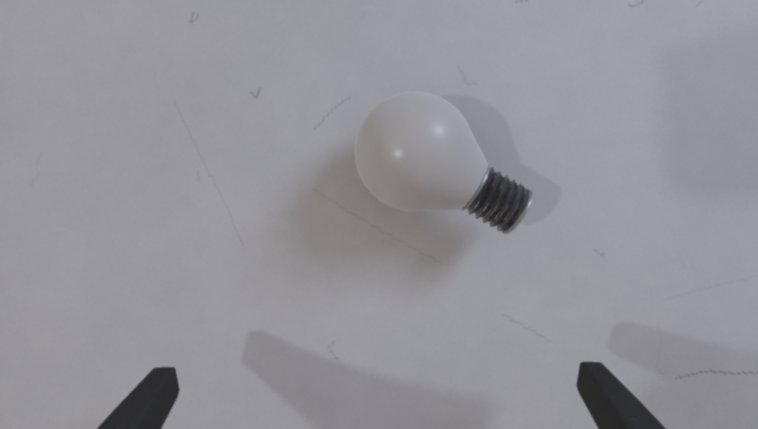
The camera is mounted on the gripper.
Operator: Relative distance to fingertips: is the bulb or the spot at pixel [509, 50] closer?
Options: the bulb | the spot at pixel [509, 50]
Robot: the bulb
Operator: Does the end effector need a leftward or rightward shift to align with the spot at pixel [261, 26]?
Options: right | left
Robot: left
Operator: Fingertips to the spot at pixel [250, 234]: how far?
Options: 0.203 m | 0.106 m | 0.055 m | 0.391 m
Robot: 0.055 m
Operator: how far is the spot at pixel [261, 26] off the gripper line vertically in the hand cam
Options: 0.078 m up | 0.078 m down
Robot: 0.078 m up
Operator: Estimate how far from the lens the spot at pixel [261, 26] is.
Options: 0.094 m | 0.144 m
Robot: 0.144 m
